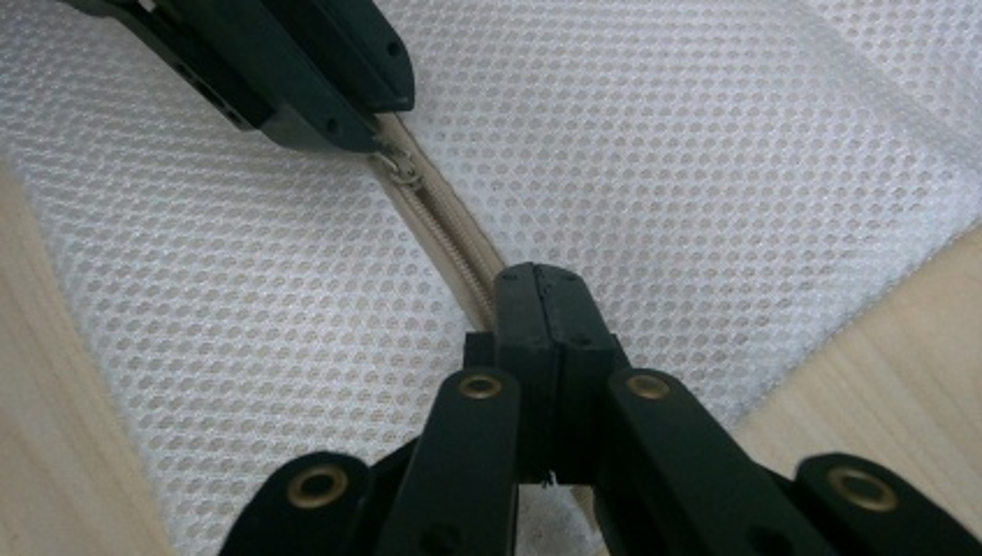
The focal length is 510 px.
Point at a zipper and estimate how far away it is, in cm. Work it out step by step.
Location: (441, 223)
Opposite edges: (416, 235), (461, 206)
Span in the image = √((461 − 416)² + (235 − 206)²) = 54 px
True span ≈ 1.3 cm
Distance from the camera = focal length × true span ÷ span in the image = 510 × 1.3 ÷ 54 = 12.3 cm
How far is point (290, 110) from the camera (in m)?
0.105
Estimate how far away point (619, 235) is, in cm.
11.8
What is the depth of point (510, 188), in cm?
12.1
